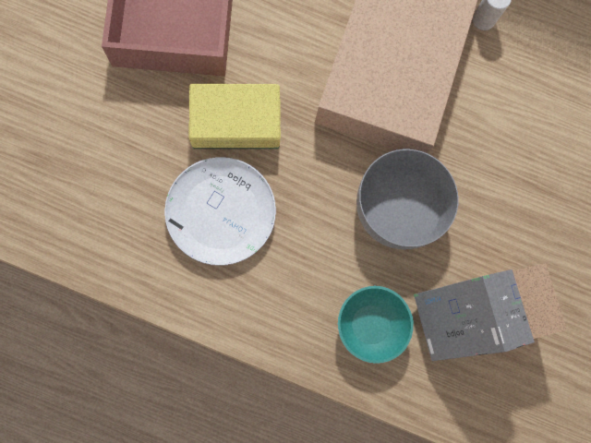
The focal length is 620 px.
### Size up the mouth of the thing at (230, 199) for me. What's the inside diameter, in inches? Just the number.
5.3

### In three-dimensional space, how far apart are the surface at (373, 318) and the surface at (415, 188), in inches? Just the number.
7.0

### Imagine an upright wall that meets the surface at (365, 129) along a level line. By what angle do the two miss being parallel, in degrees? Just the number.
0

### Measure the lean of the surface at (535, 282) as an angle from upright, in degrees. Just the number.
90

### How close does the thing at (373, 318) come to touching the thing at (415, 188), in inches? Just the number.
2.0

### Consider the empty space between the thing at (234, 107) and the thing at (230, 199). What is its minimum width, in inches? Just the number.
0.6

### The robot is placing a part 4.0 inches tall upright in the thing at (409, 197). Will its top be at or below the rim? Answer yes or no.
no

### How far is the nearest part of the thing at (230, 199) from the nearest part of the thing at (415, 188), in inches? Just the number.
4.0

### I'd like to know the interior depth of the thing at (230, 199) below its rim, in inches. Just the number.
0.5

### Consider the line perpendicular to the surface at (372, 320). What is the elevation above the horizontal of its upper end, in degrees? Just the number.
90

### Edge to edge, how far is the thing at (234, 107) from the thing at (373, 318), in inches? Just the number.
8.2

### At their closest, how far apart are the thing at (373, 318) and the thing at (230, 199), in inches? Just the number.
4.8

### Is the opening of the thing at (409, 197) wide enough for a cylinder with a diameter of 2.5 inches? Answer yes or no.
yes

